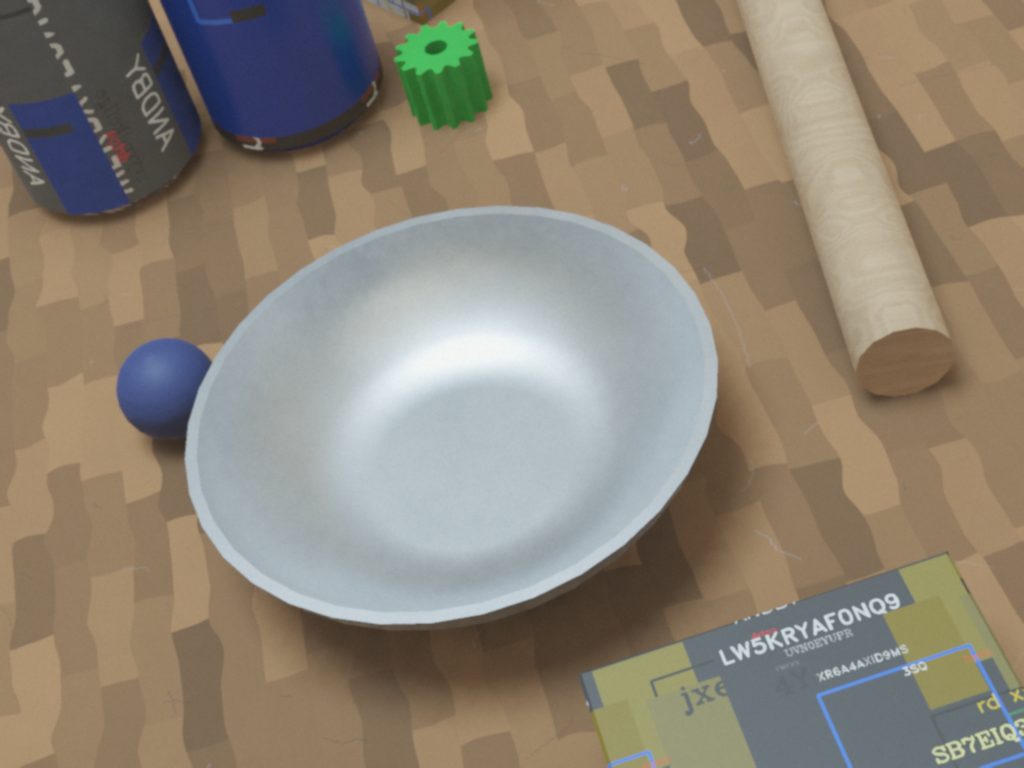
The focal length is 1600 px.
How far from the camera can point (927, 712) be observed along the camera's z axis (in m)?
0.316

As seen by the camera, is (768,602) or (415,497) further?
(415,497)

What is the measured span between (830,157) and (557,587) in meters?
0.155

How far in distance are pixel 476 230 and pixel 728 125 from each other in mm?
100

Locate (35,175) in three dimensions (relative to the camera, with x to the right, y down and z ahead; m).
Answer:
(-0.152, -0.066, 0.510)

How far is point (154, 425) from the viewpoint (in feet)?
1.427

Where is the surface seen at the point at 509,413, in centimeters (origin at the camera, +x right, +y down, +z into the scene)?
(-0.1, 0.8, 42.7)

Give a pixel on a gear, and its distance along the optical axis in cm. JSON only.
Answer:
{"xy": [443, 75], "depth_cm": 50.3}

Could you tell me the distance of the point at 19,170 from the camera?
0.516 metres

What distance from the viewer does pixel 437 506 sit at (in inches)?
16.17

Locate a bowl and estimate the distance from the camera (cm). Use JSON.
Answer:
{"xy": [452, 418], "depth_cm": 43.0}

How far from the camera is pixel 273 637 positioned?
1.309 ft

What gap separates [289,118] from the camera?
511 millimetres

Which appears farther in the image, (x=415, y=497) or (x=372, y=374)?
(x=372, y=374)

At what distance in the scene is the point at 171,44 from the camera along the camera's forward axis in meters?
0.584

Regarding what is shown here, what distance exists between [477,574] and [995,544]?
4.86 inches

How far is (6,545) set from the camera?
0.438 meters

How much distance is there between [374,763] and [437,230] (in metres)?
0.148

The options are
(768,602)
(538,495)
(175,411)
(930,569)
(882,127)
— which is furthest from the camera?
(882,127)
